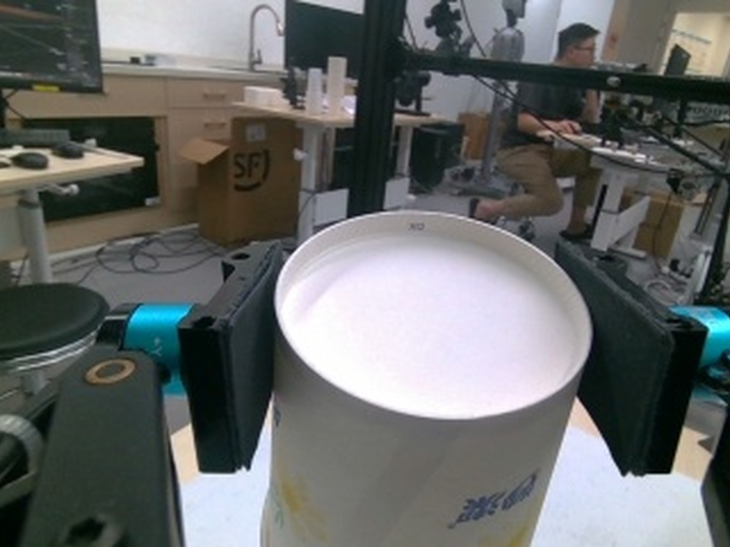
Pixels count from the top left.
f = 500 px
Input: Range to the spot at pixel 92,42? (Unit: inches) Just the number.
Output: 56.2
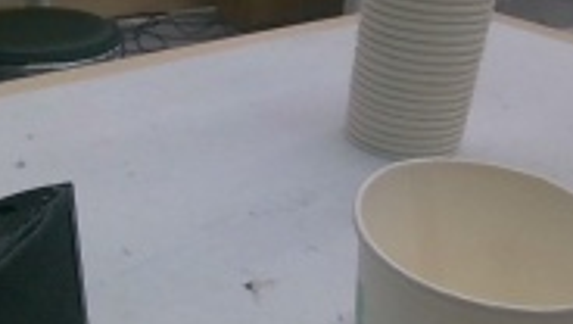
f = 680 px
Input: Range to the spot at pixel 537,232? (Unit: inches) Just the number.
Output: 7.9
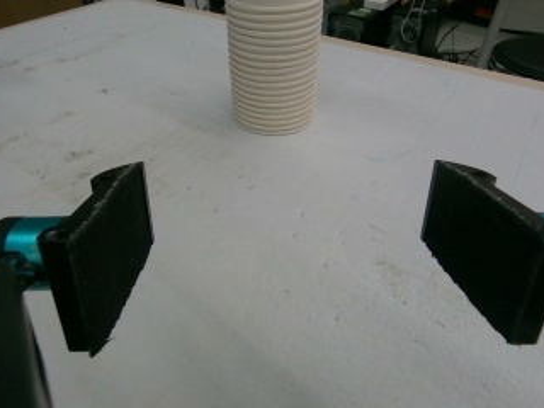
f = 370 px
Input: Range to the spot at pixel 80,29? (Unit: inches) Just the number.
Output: 20.4
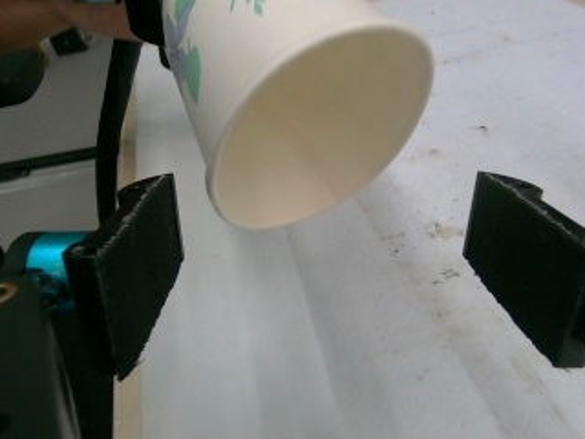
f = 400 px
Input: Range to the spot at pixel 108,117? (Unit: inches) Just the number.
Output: 13.6
